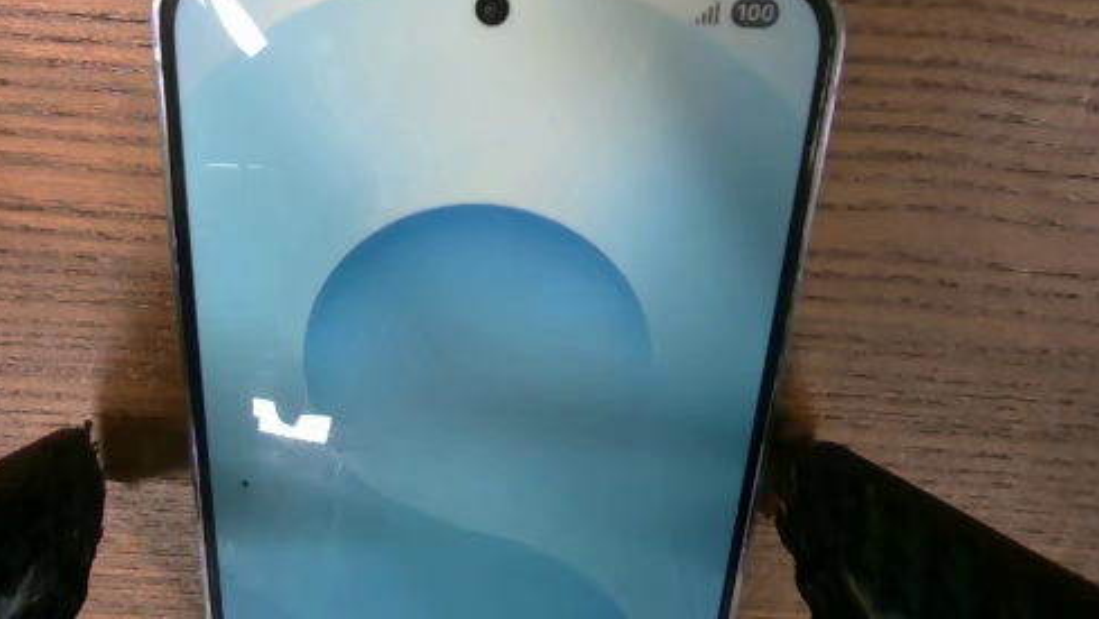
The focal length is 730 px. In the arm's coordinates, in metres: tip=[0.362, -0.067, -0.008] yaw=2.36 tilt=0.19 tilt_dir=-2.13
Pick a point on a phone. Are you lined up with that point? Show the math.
Phone: pixel (487, 238)
Where the gripper would land: (447, 474)
Error right in the picture ~ 0.004 m
Error up in the picture ~ 0.034 m
Picture right, in the arm's axes = (cos(yaw), sin(yaw)) = (cos(2.36), sin(2.36)) = (-0.710, 0.704)
Picture up, in the arm's axes = (-sin(yaw), cos(yaw)) = (-0.704, -0.710)
Move = error right * picture right + error up * picture up = 0.004 * (-0.710, 0.704) + 0.034 * (-0.704, -0.710) = (-0.027, -0.021) m
Goal = tip + move = (0.362, -0.067) + (-0.027, -0.021) = (0.335, -0.088) m
Length of the move = sqrt((-0.027)**2 + (-0.021)**2) = 0.034 m
Lined up (within 0.02 m)? 0.034 >= 0.02, so no
